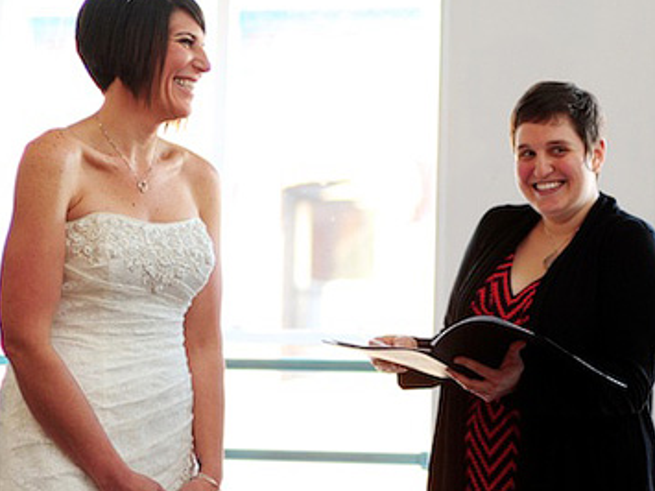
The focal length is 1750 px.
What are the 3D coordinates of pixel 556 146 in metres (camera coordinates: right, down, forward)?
(0.38, -0.16, 2.89)

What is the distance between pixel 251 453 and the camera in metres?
3.81

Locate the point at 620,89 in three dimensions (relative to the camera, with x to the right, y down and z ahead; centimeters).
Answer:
(59, -31, 351)

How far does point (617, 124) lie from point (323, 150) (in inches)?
30.3

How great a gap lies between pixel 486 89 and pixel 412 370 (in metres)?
0.85

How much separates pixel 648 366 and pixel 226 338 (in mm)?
1354

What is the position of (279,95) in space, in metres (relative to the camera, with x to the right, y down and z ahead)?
(-0.11, -0.34, 4.03)

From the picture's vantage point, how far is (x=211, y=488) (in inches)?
109

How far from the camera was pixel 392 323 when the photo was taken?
3.92 meters

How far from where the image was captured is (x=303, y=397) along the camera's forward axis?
12.9ft

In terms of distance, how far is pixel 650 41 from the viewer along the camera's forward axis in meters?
3.49

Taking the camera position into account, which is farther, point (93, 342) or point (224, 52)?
point (224, 52)

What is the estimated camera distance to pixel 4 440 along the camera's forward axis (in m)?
2.69

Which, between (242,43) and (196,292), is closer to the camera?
(196,292)

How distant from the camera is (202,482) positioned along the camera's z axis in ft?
9.08

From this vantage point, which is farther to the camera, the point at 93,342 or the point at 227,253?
the point at 227,253

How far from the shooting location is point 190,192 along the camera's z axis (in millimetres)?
2848

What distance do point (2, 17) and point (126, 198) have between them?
160 cm

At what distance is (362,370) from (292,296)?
248 mm

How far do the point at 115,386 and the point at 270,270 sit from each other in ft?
4.36

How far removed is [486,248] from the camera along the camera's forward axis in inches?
120
